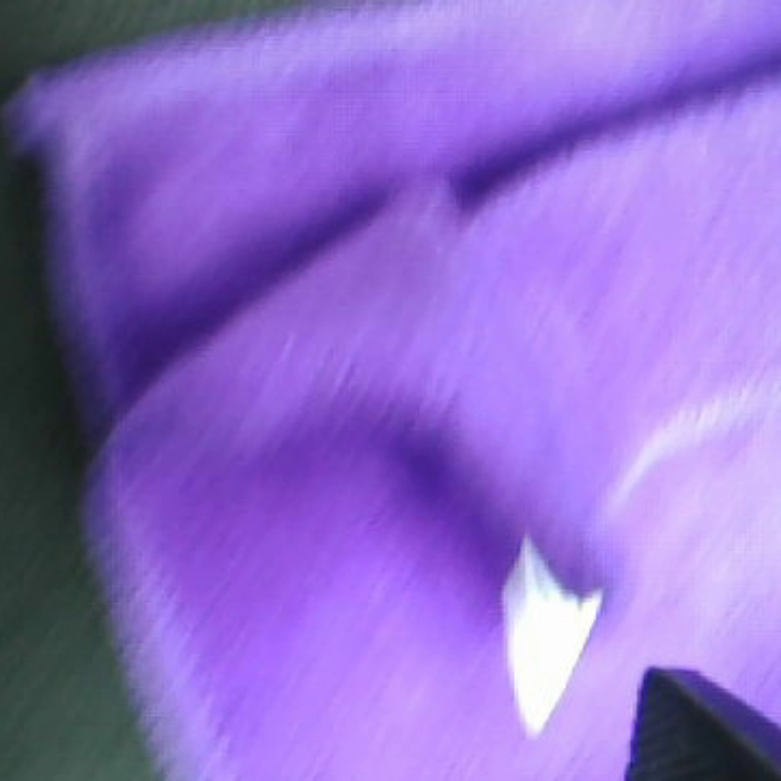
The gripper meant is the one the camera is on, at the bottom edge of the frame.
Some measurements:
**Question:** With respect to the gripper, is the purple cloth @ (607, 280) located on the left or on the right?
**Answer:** right

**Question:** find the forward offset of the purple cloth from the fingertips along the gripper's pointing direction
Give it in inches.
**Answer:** 2.0

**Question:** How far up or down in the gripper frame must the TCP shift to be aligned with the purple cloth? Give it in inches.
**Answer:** up by 1.7

